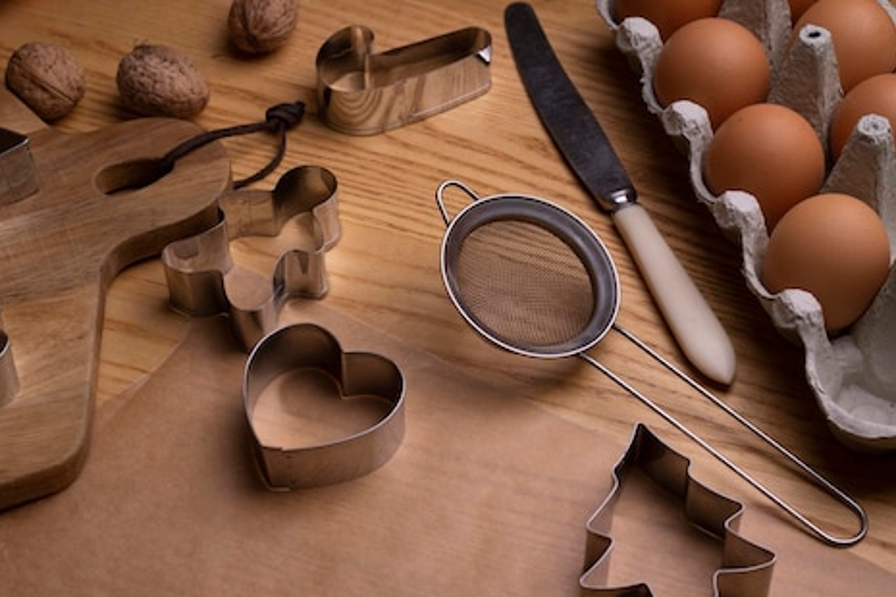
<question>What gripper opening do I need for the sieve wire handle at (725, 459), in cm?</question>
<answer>1.6 cm</answer>
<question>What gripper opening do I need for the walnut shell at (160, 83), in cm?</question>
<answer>2.9 cm</answer>
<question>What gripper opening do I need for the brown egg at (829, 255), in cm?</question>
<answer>4.5 cm</answer>
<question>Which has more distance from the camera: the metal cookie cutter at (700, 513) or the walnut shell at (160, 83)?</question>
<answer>the walnut shell</answer>
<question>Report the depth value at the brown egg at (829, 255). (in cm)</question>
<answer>75.9 cm</answer>
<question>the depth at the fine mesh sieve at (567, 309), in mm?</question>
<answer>810 mm</answer>
